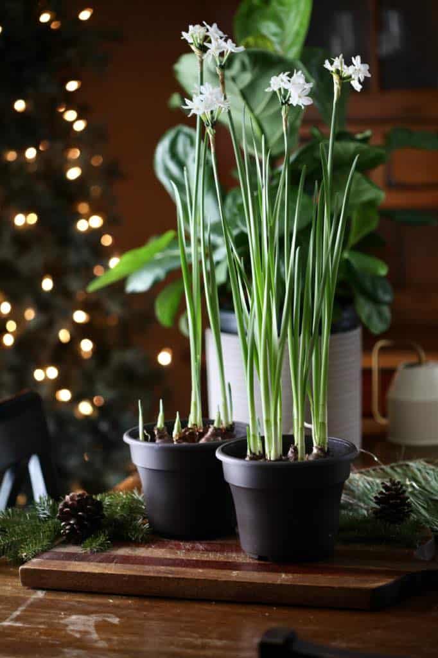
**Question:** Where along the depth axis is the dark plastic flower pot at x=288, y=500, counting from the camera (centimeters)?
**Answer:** 140.9 cm.

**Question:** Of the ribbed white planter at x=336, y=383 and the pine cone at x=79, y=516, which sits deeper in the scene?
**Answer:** Probably the ribbed white planter.

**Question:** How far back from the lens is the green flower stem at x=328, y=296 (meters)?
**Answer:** Approximately 1.458 m.

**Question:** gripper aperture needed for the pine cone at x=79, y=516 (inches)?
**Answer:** Somewhere near 2.1 in.

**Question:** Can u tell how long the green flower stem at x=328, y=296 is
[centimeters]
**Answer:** Approximately 41.2 cm.

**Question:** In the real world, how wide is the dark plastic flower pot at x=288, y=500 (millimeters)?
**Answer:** It measures about 133 mm.

